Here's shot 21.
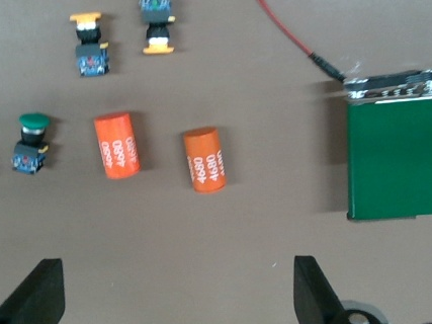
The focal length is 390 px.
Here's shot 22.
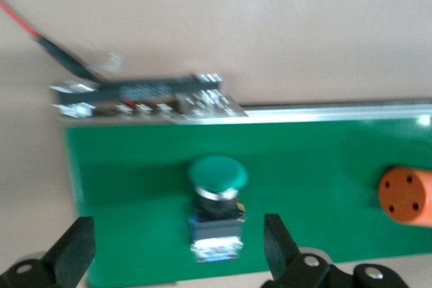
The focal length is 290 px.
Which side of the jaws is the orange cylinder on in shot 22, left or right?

right

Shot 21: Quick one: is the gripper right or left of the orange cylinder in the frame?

right

